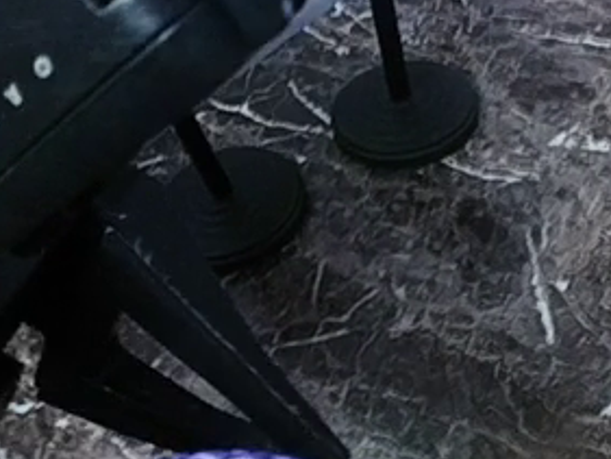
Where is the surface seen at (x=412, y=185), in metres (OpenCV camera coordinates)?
(0.074, -0.030, 0.515)

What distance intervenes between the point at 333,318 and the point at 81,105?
0.399 m

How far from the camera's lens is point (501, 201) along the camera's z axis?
1.594 ft

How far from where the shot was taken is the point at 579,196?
0.471 m

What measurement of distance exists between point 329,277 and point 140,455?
0.538 ft

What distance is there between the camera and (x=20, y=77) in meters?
0.066

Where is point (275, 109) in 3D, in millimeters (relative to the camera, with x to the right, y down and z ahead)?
(-25, -98, 607)

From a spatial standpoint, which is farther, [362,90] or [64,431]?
[362,90]

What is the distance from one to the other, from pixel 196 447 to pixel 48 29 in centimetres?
12.5

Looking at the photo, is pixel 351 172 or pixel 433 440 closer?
pixel 433 440

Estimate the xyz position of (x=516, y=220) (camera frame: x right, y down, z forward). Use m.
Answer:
(0.137, -0.005, 0.473)

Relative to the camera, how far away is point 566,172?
0.487 meters

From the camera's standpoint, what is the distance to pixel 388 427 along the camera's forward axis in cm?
40.0

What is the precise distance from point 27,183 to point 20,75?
0.50 inches

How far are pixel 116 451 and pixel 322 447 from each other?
310 millimetres

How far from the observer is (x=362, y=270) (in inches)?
18.77

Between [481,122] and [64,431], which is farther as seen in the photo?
[481,122]

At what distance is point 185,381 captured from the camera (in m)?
0.450

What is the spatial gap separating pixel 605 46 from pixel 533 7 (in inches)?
3.43

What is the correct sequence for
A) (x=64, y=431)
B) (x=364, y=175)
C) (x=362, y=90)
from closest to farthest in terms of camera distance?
(x=64, y=431) → (x=364, y=175) → (x=362, y=90)

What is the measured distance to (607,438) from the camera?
36.2 cm

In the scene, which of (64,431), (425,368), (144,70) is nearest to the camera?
(144,70)

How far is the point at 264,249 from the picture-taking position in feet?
1.622
